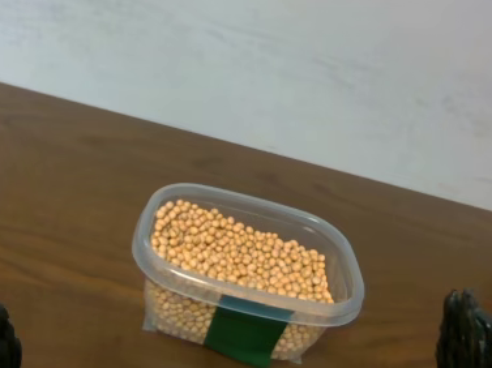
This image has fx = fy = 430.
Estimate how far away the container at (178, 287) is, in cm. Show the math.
Actual span ≈ 14.8 cm
Edges: (132, 249), (362, 299)
Span in pixels = √((362 − 132)² + (299 − 249)²) = 235 px
Depth = focal length × actual span ÷ span in pixels = 430 × 14.8 ÷ 235 = 27.1 cm
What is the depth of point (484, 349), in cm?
7.5
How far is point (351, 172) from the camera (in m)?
0.650
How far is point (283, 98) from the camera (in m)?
0.595
